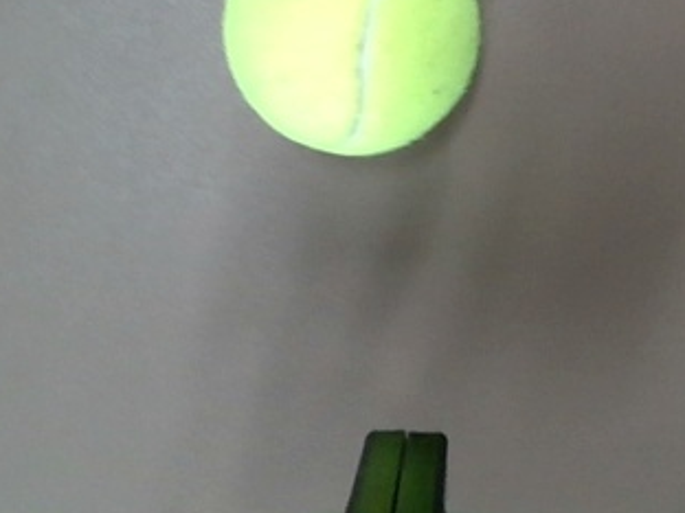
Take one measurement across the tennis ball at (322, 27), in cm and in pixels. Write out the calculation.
True span ≈ 6.3 cm
Endpoints: (225, 27), (479, 27)
Span in pixels = 479 - 225 = 254 px
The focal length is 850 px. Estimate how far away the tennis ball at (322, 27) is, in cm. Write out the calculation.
Distance = focal length · true span / span in pixels = 850 · 6.3 / 254 = 21.1 cm
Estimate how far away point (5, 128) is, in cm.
24.4
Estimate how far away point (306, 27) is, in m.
0.197
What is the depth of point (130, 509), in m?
0.262
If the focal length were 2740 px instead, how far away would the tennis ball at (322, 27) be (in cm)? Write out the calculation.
Distance = focal length · true span / span in pixels = 2740 · 6.3 / 254 = 68.0 cm
